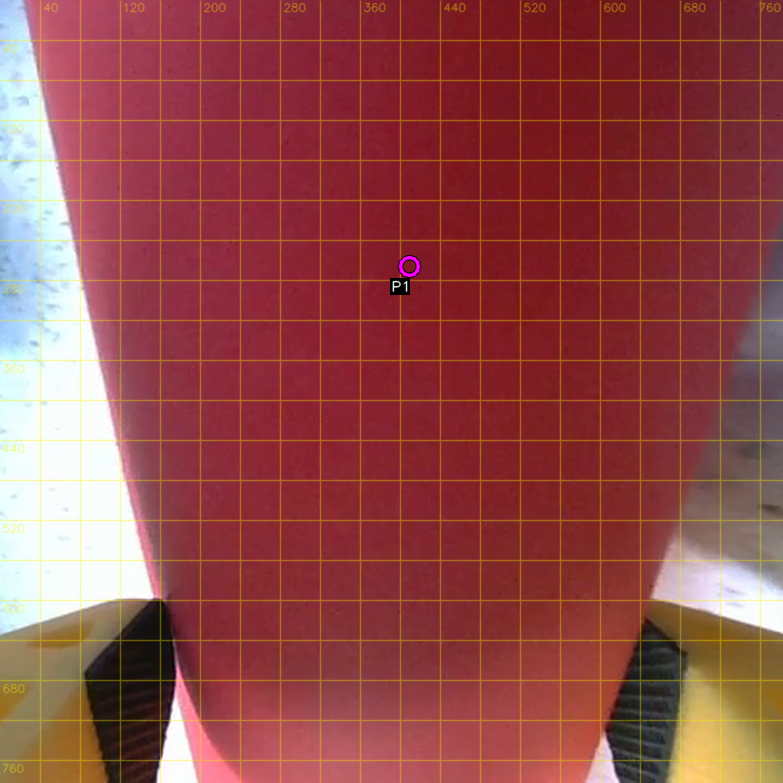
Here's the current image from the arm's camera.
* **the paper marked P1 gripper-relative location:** 0 cm right, then 5 cm up, then 1 cm back
